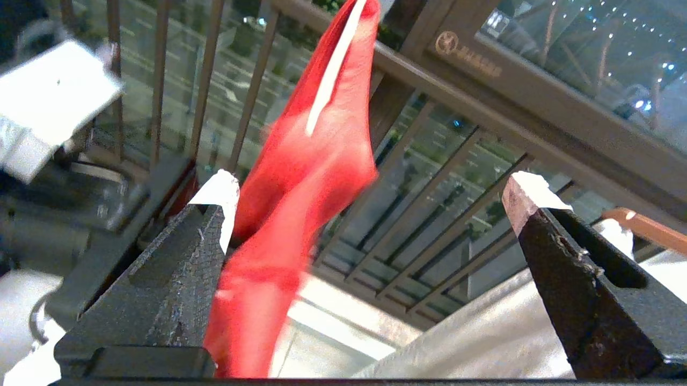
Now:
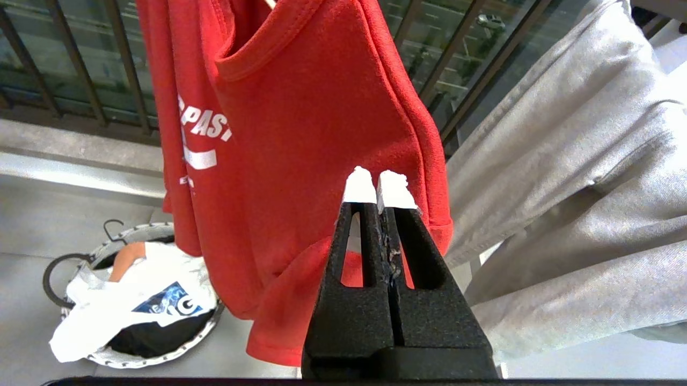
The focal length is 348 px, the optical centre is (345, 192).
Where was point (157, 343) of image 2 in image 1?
out of view
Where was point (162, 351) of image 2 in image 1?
out of view
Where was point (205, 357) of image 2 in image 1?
out of view
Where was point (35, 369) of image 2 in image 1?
out of view
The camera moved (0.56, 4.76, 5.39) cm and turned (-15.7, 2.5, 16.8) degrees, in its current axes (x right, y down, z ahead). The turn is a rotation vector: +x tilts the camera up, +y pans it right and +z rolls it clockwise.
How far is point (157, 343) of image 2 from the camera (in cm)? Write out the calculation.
Match in image 1: out of view, so can't triangulate
Depth by eye ≈ 87.8 cm
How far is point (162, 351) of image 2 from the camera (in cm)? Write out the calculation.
Match in image 1: out of view, so can't triangulate
Depth by eye ≈ 88.9 cm
